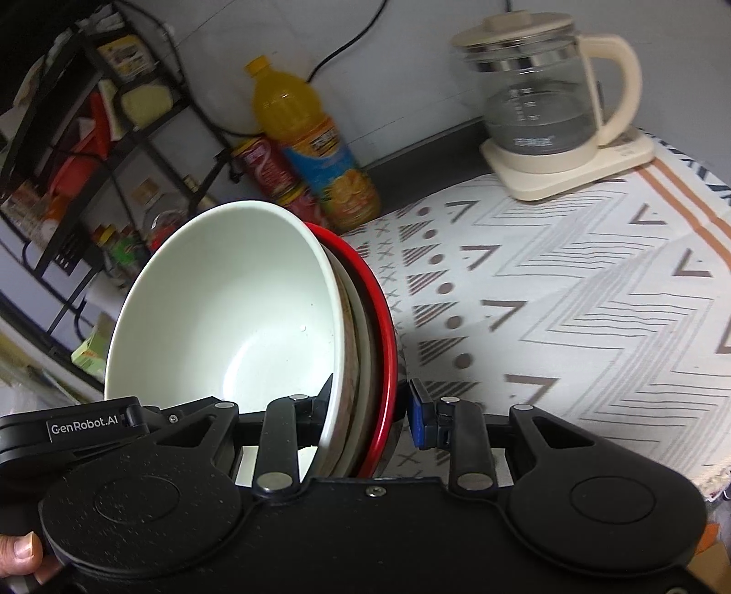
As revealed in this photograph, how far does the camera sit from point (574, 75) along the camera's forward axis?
0.240 metres

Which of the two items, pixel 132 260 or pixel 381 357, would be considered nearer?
pixel 381 357

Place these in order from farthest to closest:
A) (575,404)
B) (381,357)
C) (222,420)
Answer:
(575,404), (381,357), (222,420)

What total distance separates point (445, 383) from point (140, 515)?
0.833ft

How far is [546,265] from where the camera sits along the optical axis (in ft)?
0.943

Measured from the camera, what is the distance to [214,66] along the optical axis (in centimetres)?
35.1

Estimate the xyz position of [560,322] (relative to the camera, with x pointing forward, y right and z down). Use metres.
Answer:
(0.250, 0.152, 0.017)

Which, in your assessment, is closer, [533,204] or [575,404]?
[575,404]

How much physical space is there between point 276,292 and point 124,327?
88mm

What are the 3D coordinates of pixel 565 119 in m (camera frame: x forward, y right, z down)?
(0.271, 0.194, -0.187)

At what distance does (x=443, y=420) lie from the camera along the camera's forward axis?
0.313 feet

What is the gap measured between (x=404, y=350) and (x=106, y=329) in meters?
0.499

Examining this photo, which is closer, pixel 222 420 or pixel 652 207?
pixel 222 420

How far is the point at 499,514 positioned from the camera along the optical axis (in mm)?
48

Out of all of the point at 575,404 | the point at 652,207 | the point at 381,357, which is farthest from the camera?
the point at 652,207

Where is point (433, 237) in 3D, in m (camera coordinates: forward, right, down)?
(0.388, 0.068, -0.076)

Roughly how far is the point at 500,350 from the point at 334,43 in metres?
0.423

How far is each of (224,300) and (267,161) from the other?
315 millimetres

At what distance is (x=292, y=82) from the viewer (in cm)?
34.0

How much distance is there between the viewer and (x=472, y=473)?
0.196 ft

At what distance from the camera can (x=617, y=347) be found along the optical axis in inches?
8.31

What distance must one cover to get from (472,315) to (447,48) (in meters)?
0.367

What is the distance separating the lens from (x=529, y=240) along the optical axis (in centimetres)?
31.6
